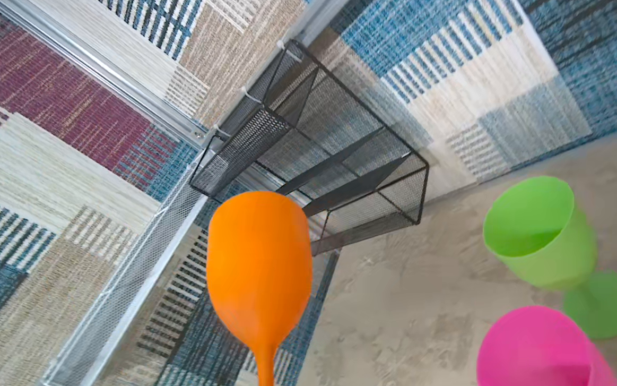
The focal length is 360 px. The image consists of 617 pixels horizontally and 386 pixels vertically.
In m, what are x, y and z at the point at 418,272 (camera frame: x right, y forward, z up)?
(0.202, 0.621, -0.136)

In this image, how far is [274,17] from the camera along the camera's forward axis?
573 mm

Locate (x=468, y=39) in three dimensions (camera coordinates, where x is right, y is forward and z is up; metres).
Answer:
(0.219, 0.478, 0.193)

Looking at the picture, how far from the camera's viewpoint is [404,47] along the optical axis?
0.525 metres

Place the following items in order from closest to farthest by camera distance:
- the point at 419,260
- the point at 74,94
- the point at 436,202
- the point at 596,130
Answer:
1. the point at 596,130
2. the point at 419,260
3. the point at 436,202
4. the point at 74,94

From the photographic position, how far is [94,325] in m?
0.629

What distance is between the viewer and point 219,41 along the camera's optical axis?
64.7cm

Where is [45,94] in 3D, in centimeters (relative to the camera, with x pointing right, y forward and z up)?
(-45.9, 75.4, 15.7)

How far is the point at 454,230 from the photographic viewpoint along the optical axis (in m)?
0.604

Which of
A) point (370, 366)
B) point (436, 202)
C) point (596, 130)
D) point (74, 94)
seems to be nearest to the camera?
point (596, 130)

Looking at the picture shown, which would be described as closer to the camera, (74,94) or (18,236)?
(18,236)

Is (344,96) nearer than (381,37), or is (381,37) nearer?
(381,37)

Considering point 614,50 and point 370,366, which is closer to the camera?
point 614,50

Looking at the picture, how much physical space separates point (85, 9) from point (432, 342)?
2.529 ft

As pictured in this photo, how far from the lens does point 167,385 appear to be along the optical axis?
2.299ft

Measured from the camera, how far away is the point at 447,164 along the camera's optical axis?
645mm

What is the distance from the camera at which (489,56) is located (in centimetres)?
48.2

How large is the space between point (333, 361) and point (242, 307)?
1.688 ft

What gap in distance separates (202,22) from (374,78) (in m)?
0.282

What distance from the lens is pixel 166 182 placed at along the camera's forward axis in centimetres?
82.0

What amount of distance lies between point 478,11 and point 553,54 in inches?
4.45

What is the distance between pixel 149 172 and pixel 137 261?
198mm

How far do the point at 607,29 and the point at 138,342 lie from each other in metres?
0.860
